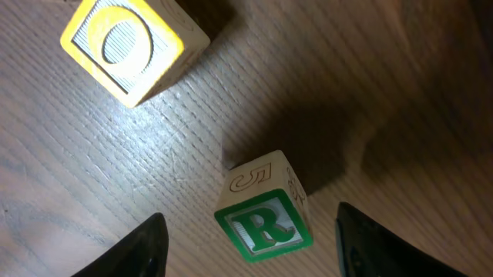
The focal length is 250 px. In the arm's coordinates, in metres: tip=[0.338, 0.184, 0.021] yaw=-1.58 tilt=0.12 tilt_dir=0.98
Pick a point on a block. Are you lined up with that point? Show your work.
Block: pixel (260, 215)
Where the gripper would land: (243, 228)
Error right in the image ≈ 0.006 m
Error up in the image ≈ 0.007 m
Image right, in the arm's axes = (cos(yaw), sin(yaw)) = (cos(-1.58), sin(-1.58)) = (-0.009, -1.000)
Image up, in the arm's axes = (-sin(yaw), cos(yaw)) = (1.000, -0.009)
Move = error right × image right + error up × image up = 0.006 × (-0.009, -1.000) + 0.007 × (1.000, -0.009) = (0.007, -0.006) m
Target = tip + move = (0.338, 0.184) + (0.007, -0.006) = (0.345, 0.178) m
Length of the move = √(0.007² + (-0.006)²) = 0.009 m
Lined up (within 0.02 m)? 0.009 < 0.02, so yes
